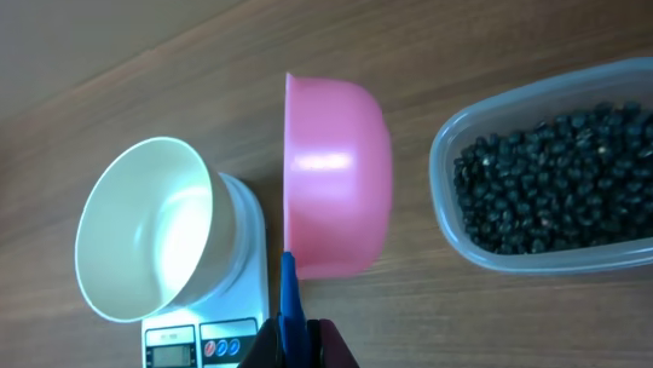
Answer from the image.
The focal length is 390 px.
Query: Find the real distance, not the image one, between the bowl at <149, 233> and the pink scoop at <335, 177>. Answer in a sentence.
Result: Measured point to point, the bowl at <149, 233> and the pink scoop at <335, 177> are 35.8 centimeters apart.
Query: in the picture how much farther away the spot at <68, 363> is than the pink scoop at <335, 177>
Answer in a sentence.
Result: The range offset of the spot at <68, 363> beyond the pink scoop at <335, 177> is 35.1 centimeters.
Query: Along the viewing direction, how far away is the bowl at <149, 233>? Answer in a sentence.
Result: The bowl at <149, 233> lies at roughly 40.7 centimeters from the camera.
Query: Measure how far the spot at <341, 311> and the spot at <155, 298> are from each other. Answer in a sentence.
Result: Going straight from the spot at <341, 311> to the spot at <155, 298> covers 18.3 centimeters.
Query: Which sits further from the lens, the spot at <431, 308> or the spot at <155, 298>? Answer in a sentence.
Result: Of the spot at <155, 298> and the spot at <431, 308>, the more distant from the viewpoint is the spot at <155, 298>.
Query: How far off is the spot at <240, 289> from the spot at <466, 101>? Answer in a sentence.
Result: The direct distance between the spot at <466, 101> and the spot at <240, 289> works out to 27.1 centimeters.
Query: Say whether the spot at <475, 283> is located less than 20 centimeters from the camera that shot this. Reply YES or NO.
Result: NO
